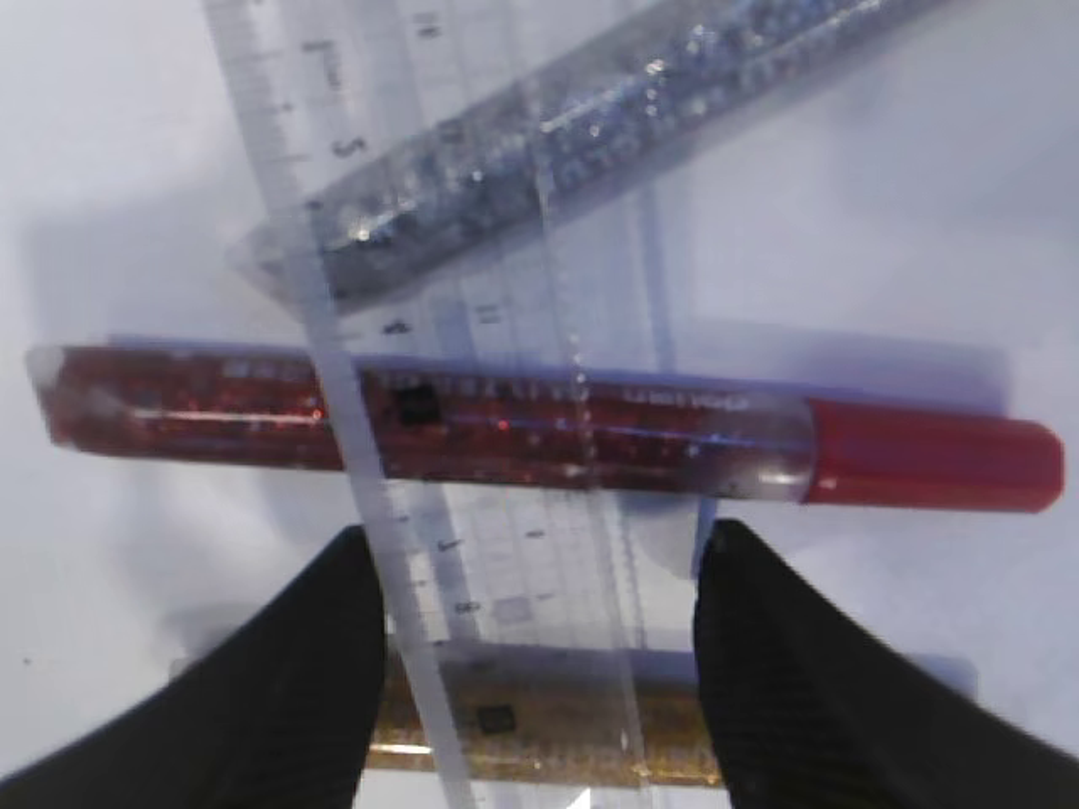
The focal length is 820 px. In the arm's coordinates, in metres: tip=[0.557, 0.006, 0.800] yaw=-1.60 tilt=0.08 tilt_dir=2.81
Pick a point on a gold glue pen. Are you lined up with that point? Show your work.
Gold glue pen: at (523, 732)
Where the gripper would land: (534, 544)
Offset right in the picture ≈ -0.001 m
Offset up in the picture ≈ -0.028 m
Picture right, in the arm's axes = (cos(yaw), sin(yaw)) = (cos(-1.60), sin(-1.60)) = (-0.029, -1.000)
Picture up, in the arm's axes = (-sin(yaw), cos(yaw)) = (1.000, -0.029)
Move = offset right * picture right + offset up * picture up = -0.001 * (-0.029, -1.000) + (-0.028) * (1.000, -0.029) = (-0.028, 0.002) m
Goal = tip + move = (0.557, 0.006) + (-0.028, 0.002) = (0.529, 0.008) m
Length of the move = sqrt((-0.028)^2 + 0.002^2) = 0.028 m
Lined up (within 0.02 m)? 0.028 >= 0.02, so no
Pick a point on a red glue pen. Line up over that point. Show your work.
Red glue pen: at (912, 457)
Where the gripper would land: (534, 544)
Offset right in the picture ≈ 0.048 m
Offset up in the picture ≈ 0.020 m
Picture right, in the arm's axes = (cos(yaw), sin(yaw)) = (cos(-1.60), sin(-1.60)) = (-0.029, -1.000)
Picture up, in the arm's axes = (-sin(yaw), cos(yaw)) = (1.000, -0.029)
Move = offset right * picture right + offset up * picture up = 0.048 * (-0.029, -1.000) + 0.020 * (1.000, -0.029) = (0.019, -0.049) m
Goal = tip + move = (0.557, 0.006) + (0.019, -0.049) = (0.576, -0.043) m
Length of the move = sqrt(0.019^2 + (-0.049)^2) = 0.053 m
Lined up to begin with (within 0.02 m)? 0.053 >= 0.02, so no
